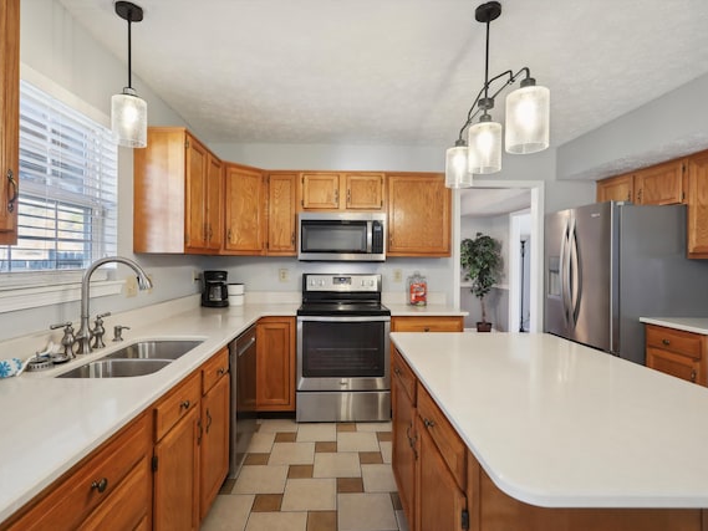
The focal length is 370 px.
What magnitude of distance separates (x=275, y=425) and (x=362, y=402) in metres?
0.72

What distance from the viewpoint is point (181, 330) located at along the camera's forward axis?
2156mm

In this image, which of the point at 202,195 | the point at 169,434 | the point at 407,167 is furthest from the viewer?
the point at 407,167

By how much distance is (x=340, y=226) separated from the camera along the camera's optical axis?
10.7 feet

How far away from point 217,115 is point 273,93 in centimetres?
66

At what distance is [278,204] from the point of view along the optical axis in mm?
3339

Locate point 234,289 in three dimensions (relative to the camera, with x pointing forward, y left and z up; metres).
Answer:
(3.26, 1.06, -0.21)

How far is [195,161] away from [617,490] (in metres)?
2.56

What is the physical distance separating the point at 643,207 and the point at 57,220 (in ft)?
12.2

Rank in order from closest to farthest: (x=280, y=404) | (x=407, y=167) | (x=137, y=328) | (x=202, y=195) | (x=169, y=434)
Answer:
(x=169, y=434) → (x=137, y=328) → (x=202, y=195) → (x=280, y=404) → (x=407, y=167)

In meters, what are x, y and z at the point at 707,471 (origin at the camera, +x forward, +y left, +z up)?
(0.70, -0.67, -0.39)

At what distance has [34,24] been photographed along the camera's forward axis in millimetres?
1504

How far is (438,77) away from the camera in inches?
89.6

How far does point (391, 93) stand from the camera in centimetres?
249

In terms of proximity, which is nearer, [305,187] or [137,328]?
[137,328]

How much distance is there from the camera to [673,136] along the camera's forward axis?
2450 mm

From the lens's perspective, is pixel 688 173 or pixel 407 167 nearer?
pixel 688 173

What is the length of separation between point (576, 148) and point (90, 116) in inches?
145

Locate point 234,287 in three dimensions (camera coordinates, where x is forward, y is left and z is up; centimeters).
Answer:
(326, 106, -20)

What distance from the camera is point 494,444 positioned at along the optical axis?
80 centimetres

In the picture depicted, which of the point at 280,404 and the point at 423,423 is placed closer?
the point at 423,423

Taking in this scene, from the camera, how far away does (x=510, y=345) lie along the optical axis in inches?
69.8

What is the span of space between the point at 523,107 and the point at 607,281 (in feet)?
7.05
